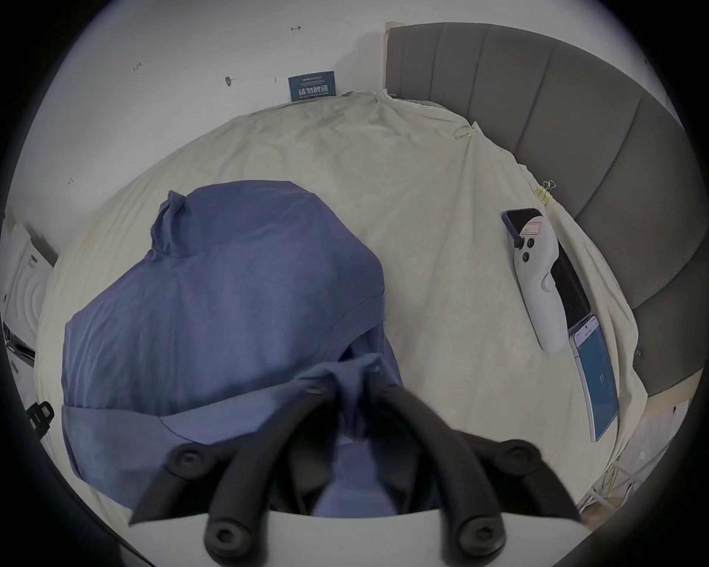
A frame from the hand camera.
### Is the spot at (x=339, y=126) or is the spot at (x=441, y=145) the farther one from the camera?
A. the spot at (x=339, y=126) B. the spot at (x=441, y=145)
A

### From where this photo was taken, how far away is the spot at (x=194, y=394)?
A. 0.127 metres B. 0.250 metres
A

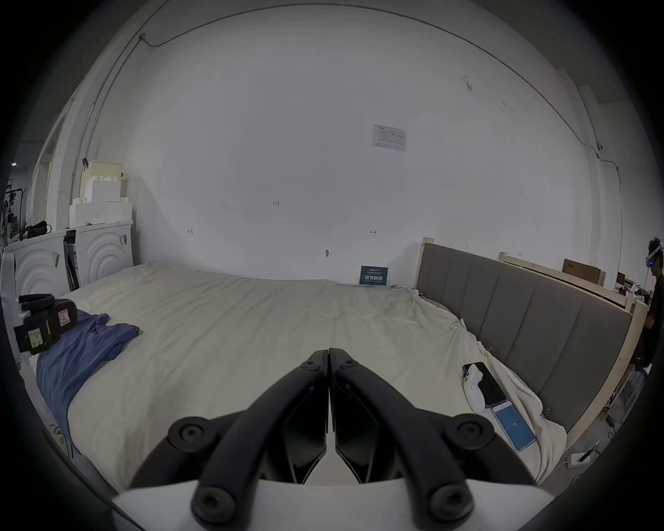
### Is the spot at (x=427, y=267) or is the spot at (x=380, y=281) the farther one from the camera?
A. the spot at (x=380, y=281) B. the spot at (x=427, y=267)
A

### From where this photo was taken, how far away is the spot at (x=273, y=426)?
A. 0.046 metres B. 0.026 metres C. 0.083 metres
A

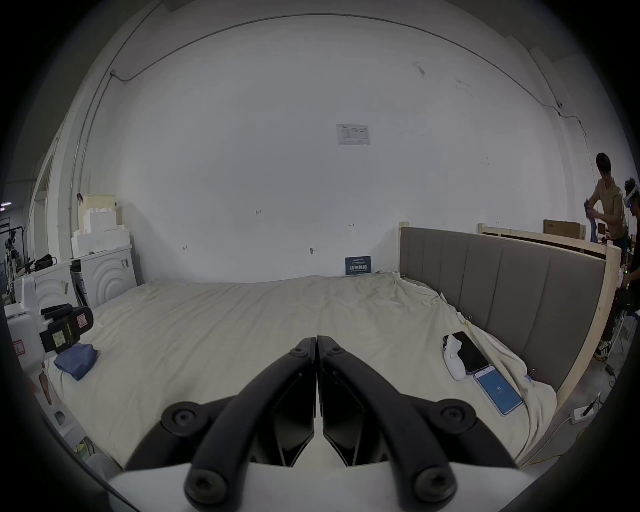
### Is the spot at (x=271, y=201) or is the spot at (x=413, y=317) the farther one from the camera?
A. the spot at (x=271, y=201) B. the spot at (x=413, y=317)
A

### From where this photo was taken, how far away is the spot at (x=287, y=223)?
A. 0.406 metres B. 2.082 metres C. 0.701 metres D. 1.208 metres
D

